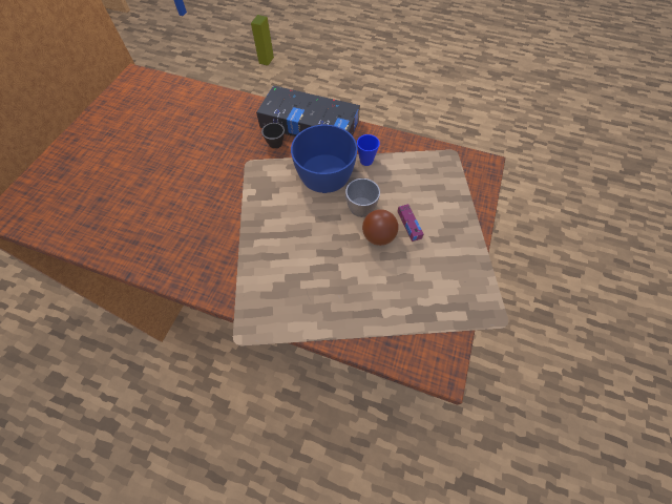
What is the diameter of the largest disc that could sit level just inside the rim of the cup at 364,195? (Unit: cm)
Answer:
6.0 cm
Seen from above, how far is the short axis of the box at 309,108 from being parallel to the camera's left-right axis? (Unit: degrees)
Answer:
71 degrees
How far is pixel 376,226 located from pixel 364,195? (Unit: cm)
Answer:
11.8 cm
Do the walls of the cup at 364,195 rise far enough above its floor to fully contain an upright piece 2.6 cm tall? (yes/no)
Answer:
yes
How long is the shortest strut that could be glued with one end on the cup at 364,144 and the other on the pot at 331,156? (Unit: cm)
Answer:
0.9 cm
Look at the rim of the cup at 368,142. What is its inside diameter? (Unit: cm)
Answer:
4.2 cm
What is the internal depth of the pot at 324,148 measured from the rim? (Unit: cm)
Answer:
7.0 cm
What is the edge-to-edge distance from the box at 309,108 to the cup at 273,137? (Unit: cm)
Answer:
0.9 cm
